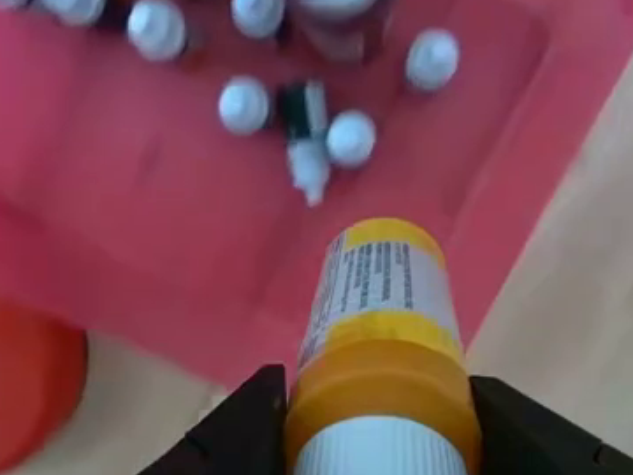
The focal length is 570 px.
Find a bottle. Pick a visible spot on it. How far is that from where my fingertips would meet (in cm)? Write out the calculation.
Where the fingertips would meet: at (383, 396), depth ≈ 11.0 cm
Bottle: at (382, 433), depth ≈ 8.2 cm
Ahead = object depth − fingertip depth = 8.2 − 11.0 = -2.8 cm
Right of the fingertips ≈ -0.3 cm
Down from the fingertips ≈ 0.1 cm
Total distance = √(ahead² + right² + down²) = √((-2.8)² + (-0.3)² + 0.1²) = 2.8 cm
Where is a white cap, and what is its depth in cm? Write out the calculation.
Location: (155, 25)
Edges: (129, 29), (187, 29)
Apparent span = 187 − 129 = 58 px
Real span ≈ 2.1 cm
Depth = focal length × real span ÷ apparent span = 570 × 2.1 ÷ 58 = 20.6 cm
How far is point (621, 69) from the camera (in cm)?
17.2
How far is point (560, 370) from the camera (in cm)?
26.7
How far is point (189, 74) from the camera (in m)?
0.241
